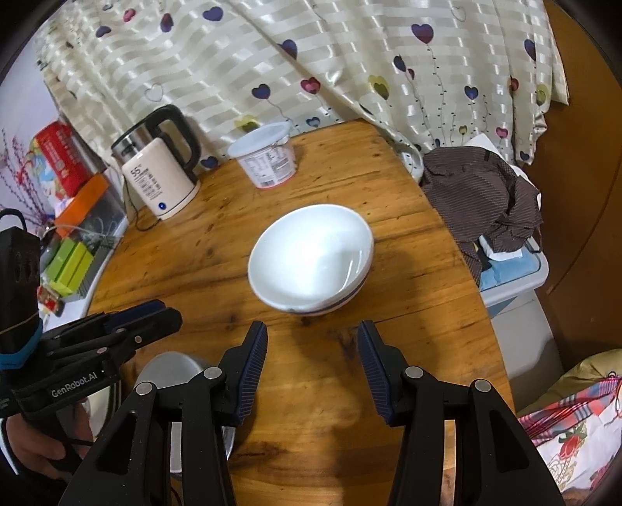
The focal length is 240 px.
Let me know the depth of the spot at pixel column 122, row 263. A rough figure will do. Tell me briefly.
I'd estimate 18 in.

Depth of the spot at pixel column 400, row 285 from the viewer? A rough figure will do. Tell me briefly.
9 in or so.

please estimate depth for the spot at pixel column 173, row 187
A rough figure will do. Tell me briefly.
Close to 18 in.

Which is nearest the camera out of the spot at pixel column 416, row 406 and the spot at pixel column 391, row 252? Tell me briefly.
The closer one is the spot at pixel column 416, row 406.

